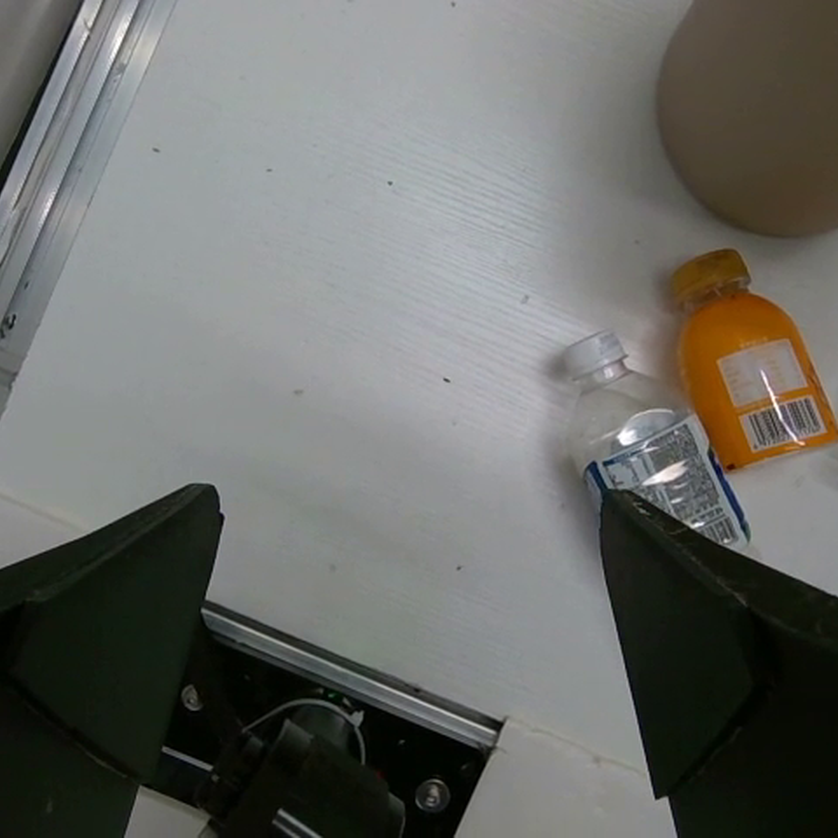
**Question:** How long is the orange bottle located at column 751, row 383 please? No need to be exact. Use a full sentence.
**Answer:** In the real world, the longest dimension of the orange bottle located at column 751, row 383 is about 4 in.

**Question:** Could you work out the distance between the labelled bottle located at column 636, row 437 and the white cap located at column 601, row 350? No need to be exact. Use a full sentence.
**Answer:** As the crow flies, the labelled bottle located at column 636, row 437 to the white cap located at column 601, row 350 is 2 in.

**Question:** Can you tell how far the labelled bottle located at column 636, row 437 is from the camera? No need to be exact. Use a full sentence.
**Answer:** The distance from the camera to the labelled bottle located at column 636, row 437 is 13 in.

